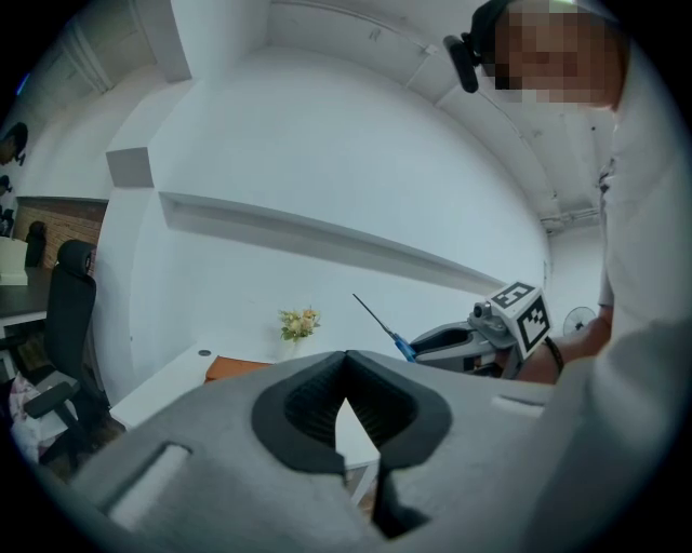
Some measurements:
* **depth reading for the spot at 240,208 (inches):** 27.2
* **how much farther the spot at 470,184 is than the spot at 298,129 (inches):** 14.6
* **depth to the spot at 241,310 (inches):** 29.5
